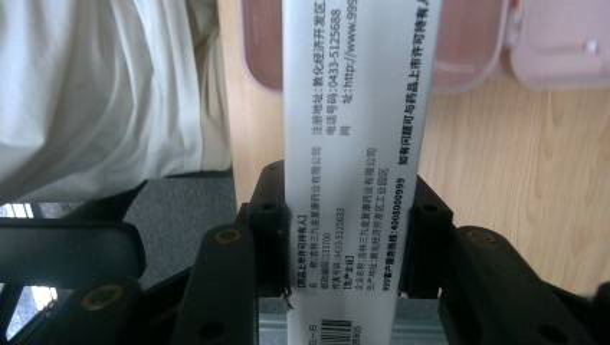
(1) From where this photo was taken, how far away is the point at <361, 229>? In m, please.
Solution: 0.077 metres.
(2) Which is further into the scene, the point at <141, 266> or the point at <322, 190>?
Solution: The point at <141, 266>.
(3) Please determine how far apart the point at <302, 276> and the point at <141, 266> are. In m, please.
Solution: 0.387 metres.
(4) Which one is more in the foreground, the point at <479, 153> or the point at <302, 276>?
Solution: The point at <302, 276>.
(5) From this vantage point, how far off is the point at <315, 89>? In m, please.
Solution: 0.066 metres.
